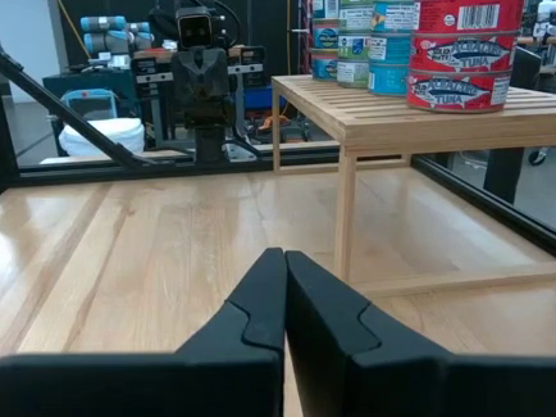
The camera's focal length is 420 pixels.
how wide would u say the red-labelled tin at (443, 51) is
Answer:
2.8cm
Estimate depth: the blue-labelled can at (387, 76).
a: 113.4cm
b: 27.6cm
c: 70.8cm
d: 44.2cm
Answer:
d
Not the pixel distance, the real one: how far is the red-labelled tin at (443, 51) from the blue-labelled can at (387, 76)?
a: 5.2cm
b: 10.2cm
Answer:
b
